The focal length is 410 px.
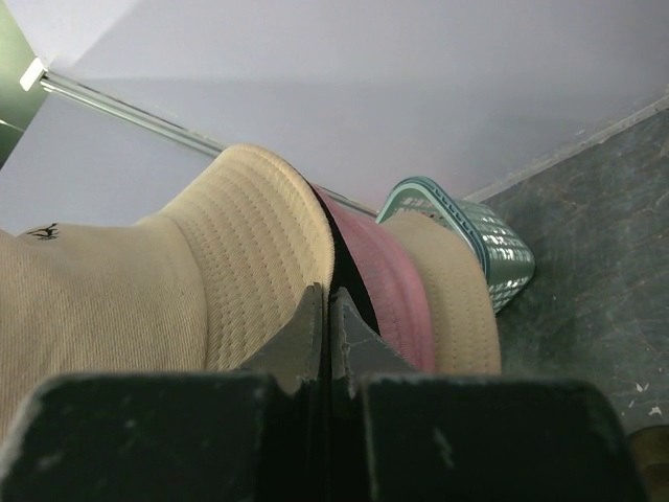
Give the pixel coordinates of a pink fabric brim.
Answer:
(392, 293)

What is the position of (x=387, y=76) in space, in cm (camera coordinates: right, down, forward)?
(7.7, -25.5, 59.1)

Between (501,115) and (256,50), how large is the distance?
381 mm

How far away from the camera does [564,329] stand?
506 millimetres

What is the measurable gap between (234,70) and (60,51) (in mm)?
400

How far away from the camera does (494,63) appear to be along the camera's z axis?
511 mm

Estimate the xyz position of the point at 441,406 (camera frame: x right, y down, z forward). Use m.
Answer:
(0.009, 0.012, 0.033)

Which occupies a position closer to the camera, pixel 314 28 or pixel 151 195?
pixel 314 28

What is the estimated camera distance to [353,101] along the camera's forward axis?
67.0 centimetres

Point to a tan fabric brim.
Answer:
(450, 302)

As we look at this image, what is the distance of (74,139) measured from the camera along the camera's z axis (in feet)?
2.936

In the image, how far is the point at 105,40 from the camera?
0.724m

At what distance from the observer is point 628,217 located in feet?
1.569

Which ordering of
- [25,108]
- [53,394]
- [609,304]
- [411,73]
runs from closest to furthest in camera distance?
[53,394] < [609,304] < [411,73] < [25,108]

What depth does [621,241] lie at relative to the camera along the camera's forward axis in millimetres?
476

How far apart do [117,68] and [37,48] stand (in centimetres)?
18.1

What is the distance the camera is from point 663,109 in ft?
1.598

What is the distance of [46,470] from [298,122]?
79.5 cm

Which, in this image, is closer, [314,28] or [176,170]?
[314,28]
